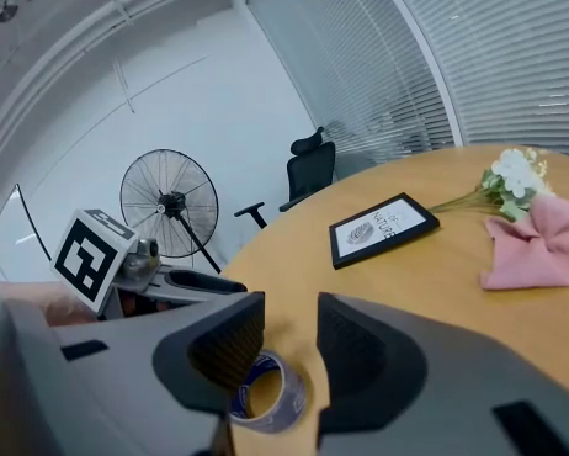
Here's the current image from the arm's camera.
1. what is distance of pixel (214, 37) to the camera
1104 mm
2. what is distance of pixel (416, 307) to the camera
197 mm
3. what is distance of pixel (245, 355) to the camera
94 mm
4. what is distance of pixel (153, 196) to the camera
1118 mm
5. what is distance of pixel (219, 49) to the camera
1148 mm
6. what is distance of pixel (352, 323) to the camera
78 mm
